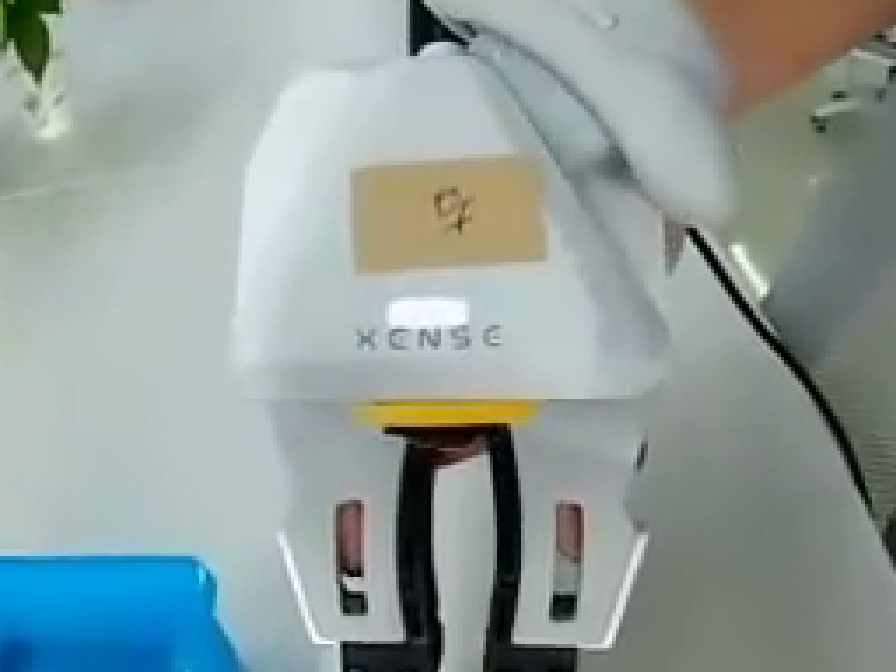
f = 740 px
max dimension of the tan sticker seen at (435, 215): 2.4 centimeters.
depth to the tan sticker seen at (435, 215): 9.3 centimeters.
